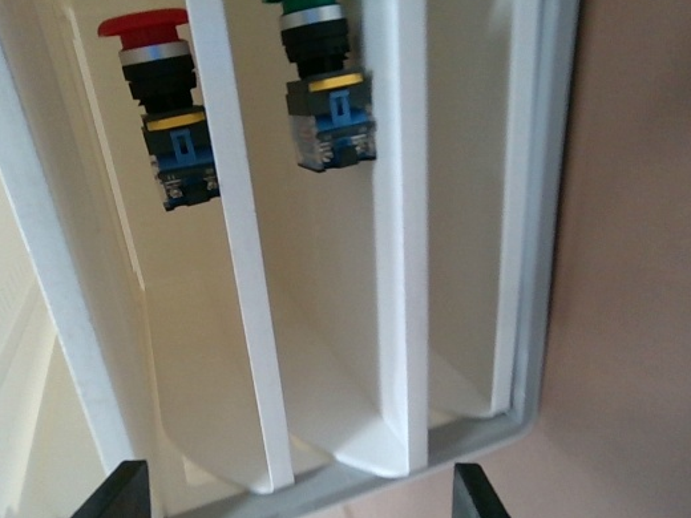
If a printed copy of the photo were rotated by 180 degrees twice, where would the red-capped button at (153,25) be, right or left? left
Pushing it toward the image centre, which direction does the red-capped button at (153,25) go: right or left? right
